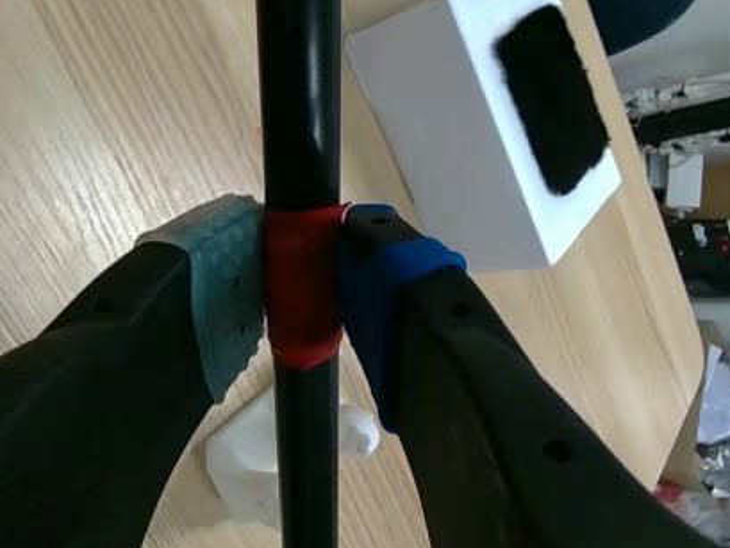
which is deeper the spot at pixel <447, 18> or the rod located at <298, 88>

The spot at pixel <447, 18>

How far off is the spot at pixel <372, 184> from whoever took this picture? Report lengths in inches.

~15.8 in

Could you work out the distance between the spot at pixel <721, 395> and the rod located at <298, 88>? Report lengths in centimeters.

~235.1 cm

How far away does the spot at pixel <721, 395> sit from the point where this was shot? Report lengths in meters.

~2.146 m

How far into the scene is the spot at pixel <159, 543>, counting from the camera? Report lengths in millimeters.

~303 mm

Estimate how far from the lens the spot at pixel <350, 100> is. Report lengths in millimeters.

~393 mm

